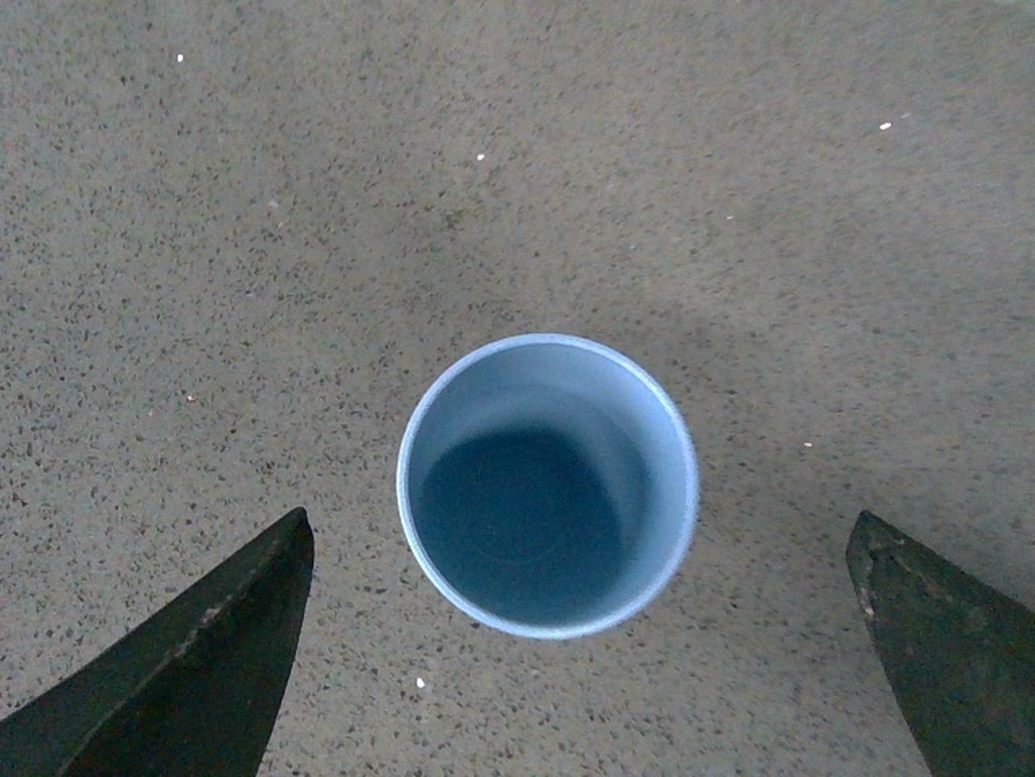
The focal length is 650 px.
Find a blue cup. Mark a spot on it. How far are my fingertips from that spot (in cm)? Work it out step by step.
Where the fingertips would meet: at (573, 534), depth ≈ 10.2 cm
Blue cup: at (547, 470), depth ≈ 26.9 cm
Ahead = object depth − fingertip depth = 26.9 − 10.2 = 16.7 cm
Right of the fingertips ≈ 0.4 cm
Down from the fingertips ≈ 0.9 cm
Straight-line distance = √(ahead² + right² + down²) = √(16.7² + 0.4² + 0.9²) = 16.7 cm
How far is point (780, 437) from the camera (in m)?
0.284
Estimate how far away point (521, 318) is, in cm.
29.0
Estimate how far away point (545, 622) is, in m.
0.157
